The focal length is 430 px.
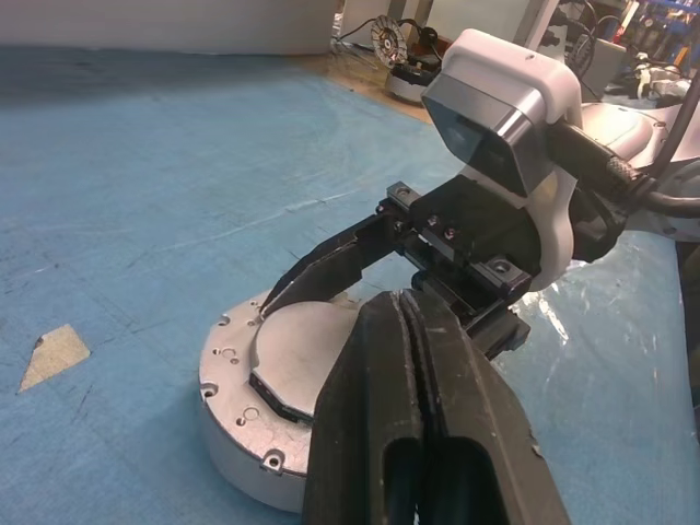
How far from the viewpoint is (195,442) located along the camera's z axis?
0.582ft

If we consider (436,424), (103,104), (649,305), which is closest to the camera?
(436,424)

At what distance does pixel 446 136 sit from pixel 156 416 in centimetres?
16.6

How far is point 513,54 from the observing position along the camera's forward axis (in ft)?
0.425

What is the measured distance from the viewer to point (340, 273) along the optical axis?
7.49 inches

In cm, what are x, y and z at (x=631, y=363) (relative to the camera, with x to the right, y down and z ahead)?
(19.0, 6.6, 28.3)

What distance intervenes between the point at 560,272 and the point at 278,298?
0.381ft

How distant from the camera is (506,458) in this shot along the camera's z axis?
58mm

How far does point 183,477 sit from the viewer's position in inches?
6.51

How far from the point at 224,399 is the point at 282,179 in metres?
0.273

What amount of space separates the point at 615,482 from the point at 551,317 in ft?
0.400

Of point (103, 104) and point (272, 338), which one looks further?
point (103, 104)

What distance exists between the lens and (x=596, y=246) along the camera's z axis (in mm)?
181

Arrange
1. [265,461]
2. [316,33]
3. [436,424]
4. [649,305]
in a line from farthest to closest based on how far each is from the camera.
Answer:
[316,33], [649,305], [265,461], [436,424]

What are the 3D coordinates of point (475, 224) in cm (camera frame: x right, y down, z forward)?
(5.0, -1.6, 16.8)

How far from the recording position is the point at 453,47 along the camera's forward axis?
14.0 cm

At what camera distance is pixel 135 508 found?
0.153 meters

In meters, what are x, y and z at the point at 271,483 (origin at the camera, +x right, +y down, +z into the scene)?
(-0.025, 0.072, 0.141)

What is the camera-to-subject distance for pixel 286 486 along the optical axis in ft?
0.460

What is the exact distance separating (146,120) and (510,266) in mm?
405

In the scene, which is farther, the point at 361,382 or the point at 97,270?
the point at 97,270
